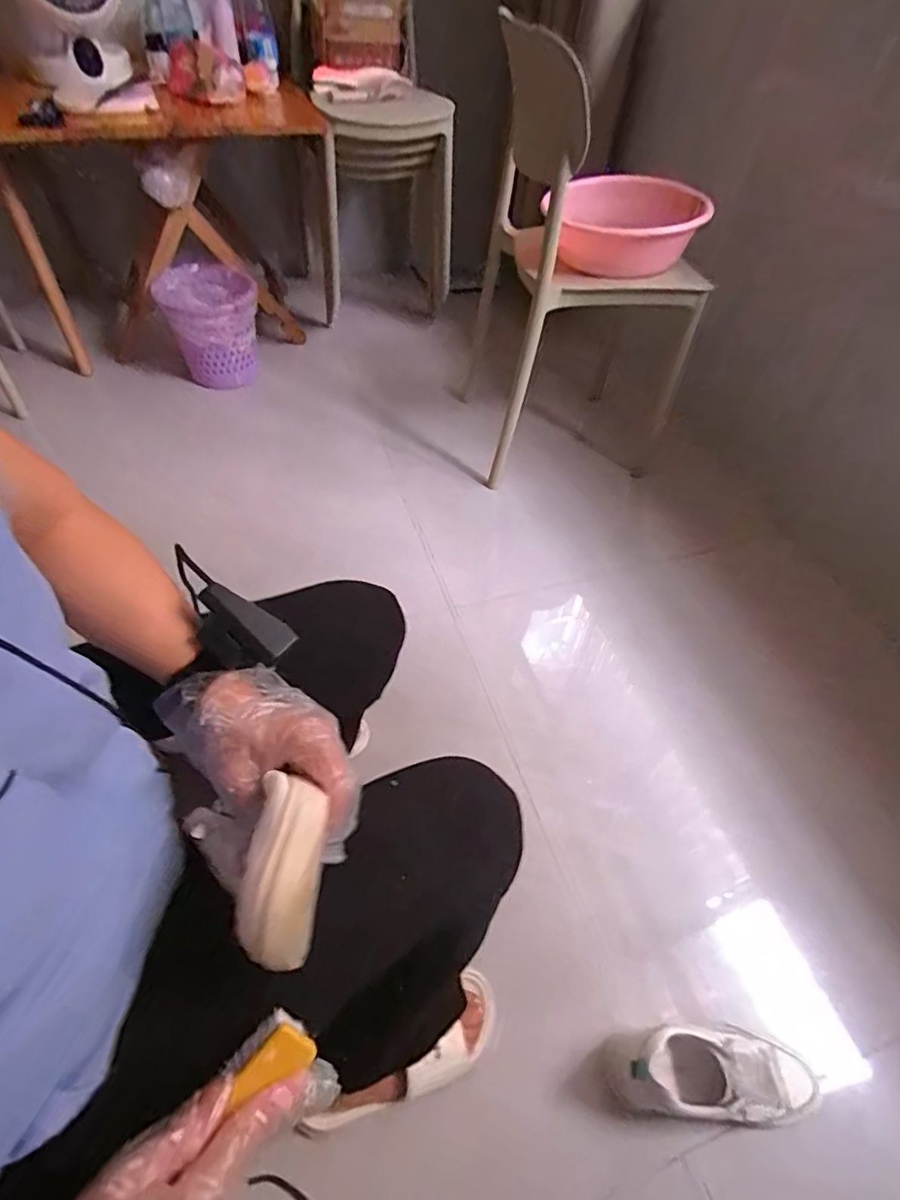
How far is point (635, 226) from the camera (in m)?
1.00
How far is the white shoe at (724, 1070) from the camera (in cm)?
61.8
